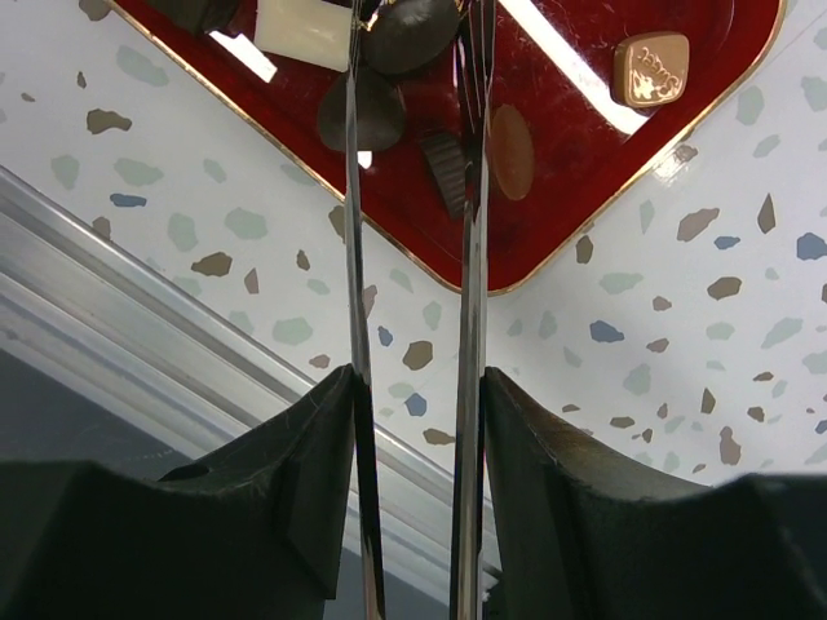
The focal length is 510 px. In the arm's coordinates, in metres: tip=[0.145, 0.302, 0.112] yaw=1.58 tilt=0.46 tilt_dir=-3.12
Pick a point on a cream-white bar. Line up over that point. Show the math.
Cream-white bar: at (308, 31)
Going straight down, the gripper lands at: (422, 268)
Gap right in the picture ≈ -0.041 m
Gap up in the picture ≈ 0.097 m
Picture right, in the arm's axes = (cos(yaw), sin(yaw)) = (cos(1.58), sin(1.58)) = (-0.009, 1.000)
Picture up, in the arm's axes = (-sin(yaw), cos(yaw)) = (-1.000, -0.009)
Move = gap right × picture right + gap up × picture up = -0.041 × (-0.009, 1.000) + 0.097 × (-1.000, -0.009) = (-0.097, -0.042) m
Target = tip + move = (0.145, 0.302) + (-0.097, -0.042) = (0.048, 0.260) m
Distance to move = √((-0.097)² + (-0.042)²) = 0.106 m
Already lined up (within 0.02 m)? 0.106 ≥ 0.02, so no
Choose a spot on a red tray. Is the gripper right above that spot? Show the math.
Red tray: at (596, 145)
Going straight down, the gripper lands at: (422, 268)
Gap right in the picture ≈ 0.075 m
Gap up in the picture ≈ 0.057 m
Picture right, in the arm's axes = (cos(yaw), sin(yaw)) = (cos(1.58), sin(1.58)) = (-0.009, 1.000)
Picture up, in the arm's axes = (-sin(yaw), cos(yaw)) = (-1.000, -0.009)
Move = gap right × picture right + gap up × picture up = 0.075 × (-0.009, 1.000) + 0.057 × (-1.000, -0.009) = (-0.058, 0.074) m
Target = tip + move = (0.145, 0.302) + (-0.058, 0.074) = (0.087, 0.376) m
Distance to move = √((-0.058)² + 0.074²) = 0.094 m
Lined up (within 0.02 m)? 0.094 ≥ 0.02, so no
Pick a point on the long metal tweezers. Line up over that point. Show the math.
Long metal tweezers: at (474, 45)
Going straight down, the gripper lands at: (422, 268)
Gap right in the picture ≈ 0.021 m
Gap up in the picture ≈ 0.095 m
Picture right, in the arm's axes = (cos(yaw), sin(yaw)) = (cos(1.58), sin(1.58)) = (-0.009, 1.000)
Picture up, in the arm's axes = (-sin(yaw), cos(yaw)) = (-1.000, -0.009)
Move = gap right × picture right + gap up × picture up = 0.021 × (-0.009, 1.000) + 0.095 × (-1.000, -0.009) = (-0.095, 0.020) m
Target = tip + move = (0.145, 0.302) + (-0.095, 0.020) = (0.050, 0.322) m
Distance to move = √((-0.095)² + 0.020²) = 0.097 m
Already lined up (within 0.02 m)? 0.097 ≥ 0.02, so no
